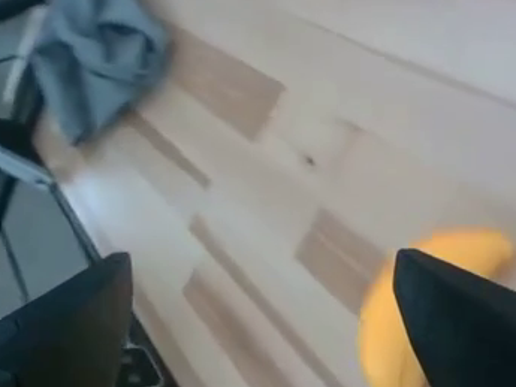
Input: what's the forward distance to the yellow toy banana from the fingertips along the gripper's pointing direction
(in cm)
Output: 9.0
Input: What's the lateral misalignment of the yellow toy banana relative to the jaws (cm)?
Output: 9.9 to the right
